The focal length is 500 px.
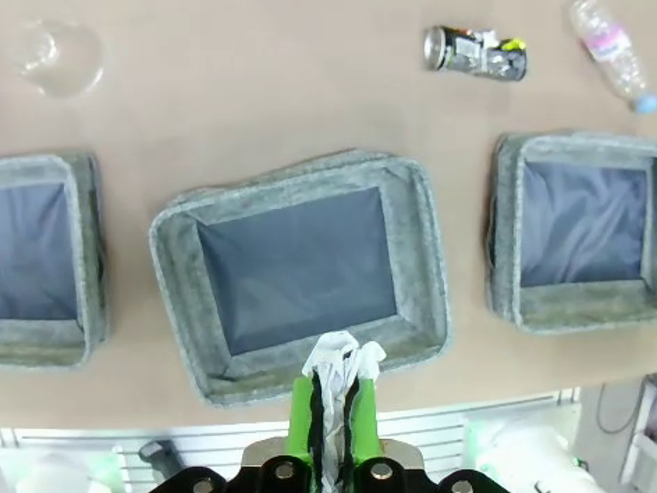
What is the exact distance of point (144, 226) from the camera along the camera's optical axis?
1.746 ft

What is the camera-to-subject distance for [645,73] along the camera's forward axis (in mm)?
561

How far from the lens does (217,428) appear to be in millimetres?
576

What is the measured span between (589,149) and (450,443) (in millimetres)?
443

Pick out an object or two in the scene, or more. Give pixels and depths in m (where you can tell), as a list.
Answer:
- crumpled white tissue (343, 358): 0.147 m
- crushed dark-silver can (475, 52): 0.518 m
- clear plastic bottle (614, 52)
- counter (274, 71): 0.553 m
- clear plastic cup (61, 59)

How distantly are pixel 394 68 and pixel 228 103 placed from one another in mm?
191

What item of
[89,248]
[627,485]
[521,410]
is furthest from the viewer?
[627,485]

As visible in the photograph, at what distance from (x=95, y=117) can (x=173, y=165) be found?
0.11 metres

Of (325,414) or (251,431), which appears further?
(251,431)

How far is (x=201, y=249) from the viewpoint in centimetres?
54.1

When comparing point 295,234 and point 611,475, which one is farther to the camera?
point 611,475

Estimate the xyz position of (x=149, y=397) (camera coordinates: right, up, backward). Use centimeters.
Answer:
(-20.8, -17.4, -54.4)

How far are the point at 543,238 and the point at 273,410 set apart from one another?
390 millimetres

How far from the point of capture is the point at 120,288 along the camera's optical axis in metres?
0.52

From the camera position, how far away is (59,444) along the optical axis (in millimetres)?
521

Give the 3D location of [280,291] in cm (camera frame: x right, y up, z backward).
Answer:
(-5.5, -5.2, -57.5)

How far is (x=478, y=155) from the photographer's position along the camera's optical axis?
0.57 m

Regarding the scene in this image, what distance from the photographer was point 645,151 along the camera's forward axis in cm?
54.0
